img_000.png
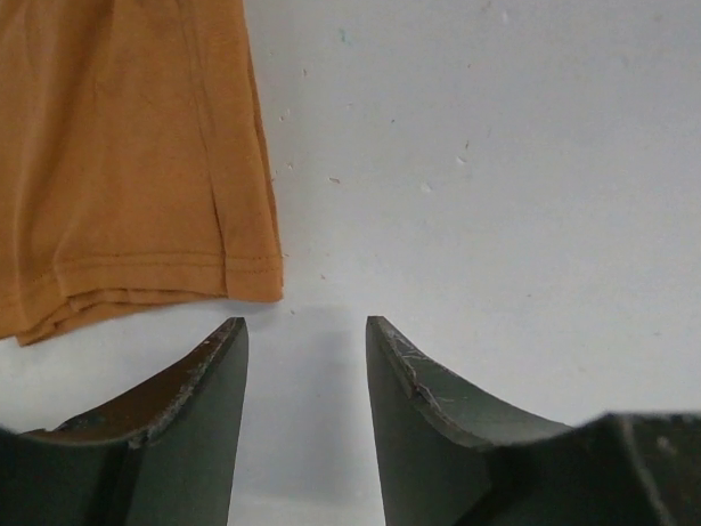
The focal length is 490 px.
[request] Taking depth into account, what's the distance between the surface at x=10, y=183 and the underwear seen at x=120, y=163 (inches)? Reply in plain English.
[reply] Roughly 3 inches.
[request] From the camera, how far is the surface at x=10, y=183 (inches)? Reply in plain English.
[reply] 9 inches or so.
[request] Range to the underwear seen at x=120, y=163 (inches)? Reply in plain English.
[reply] It's about 8 inches away.
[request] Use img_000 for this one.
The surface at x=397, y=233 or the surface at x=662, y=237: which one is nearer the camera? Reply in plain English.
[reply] The surface at x=662, y=237 is closest.
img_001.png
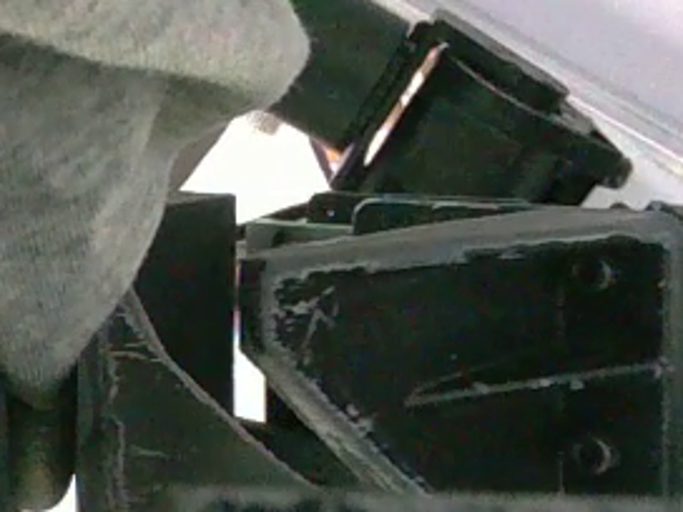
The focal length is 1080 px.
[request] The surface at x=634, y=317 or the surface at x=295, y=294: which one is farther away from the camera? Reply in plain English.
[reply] The farther one is the surface at x=634, y=317.
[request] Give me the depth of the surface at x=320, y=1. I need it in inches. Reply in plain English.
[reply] Estimated at 17 inches.
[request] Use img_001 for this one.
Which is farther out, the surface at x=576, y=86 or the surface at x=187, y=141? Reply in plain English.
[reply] Looks like the surface at x=576, y=86.
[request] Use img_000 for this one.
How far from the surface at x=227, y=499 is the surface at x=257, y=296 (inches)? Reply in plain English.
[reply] Close to 3 inches.
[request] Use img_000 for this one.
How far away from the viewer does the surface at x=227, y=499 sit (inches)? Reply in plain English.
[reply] Estimated at 5 inches.
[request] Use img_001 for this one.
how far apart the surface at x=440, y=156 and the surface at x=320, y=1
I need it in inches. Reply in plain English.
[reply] They're about 3 inches apart.
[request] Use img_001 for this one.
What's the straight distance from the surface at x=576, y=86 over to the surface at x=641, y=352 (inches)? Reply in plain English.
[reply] Around 28 inches.
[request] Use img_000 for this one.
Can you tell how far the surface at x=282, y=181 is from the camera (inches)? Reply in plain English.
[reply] Its depth is about 7 inches.
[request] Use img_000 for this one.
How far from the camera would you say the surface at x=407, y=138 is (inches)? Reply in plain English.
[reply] That's 6 inches.
